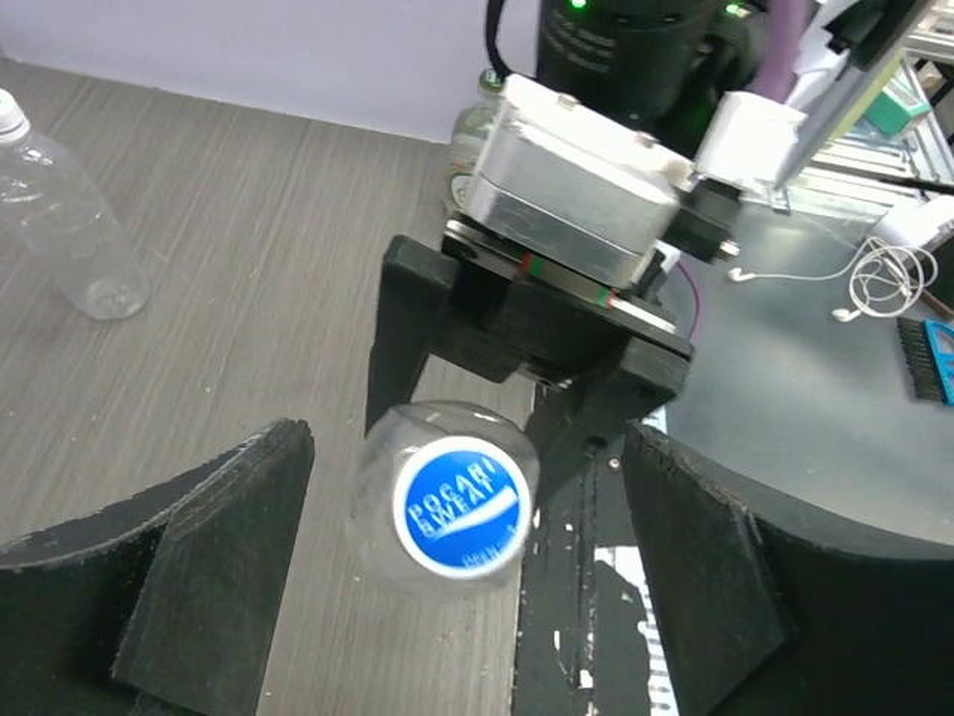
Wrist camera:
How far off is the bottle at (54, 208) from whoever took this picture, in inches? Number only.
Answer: 17
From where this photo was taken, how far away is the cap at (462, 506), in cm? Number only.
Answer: 12
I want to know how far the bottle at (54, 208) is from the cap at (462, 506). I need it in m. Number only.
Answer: 0.45
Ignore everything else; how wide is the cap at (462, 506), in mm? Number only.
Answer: 29
